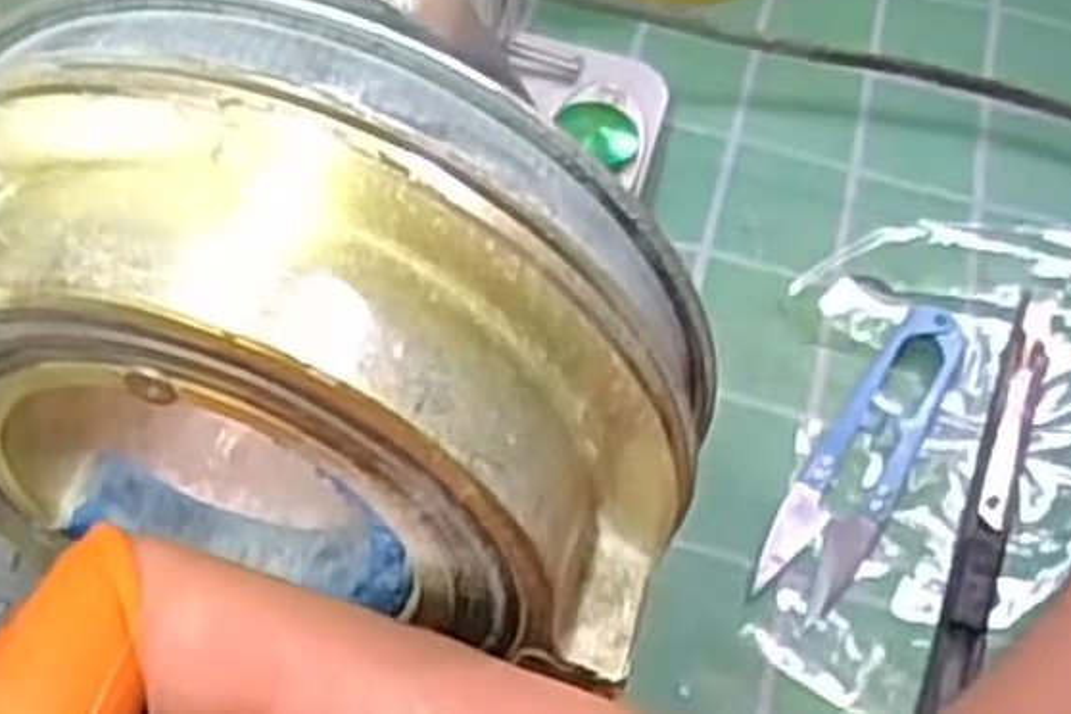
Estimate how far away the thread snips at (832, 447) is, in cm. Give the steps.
Edge pixels: (958, 322), (804, 620)
Physical span ~ 8.9 cm
Span in the image = sqrt((958 - 804)**2 + (620 - 322)**2) = 335 px
Focal length ~ 1400 px
Distance = focal length * physical span / span in the image = 1400 * 8.9 / 335 = 37.2 cm
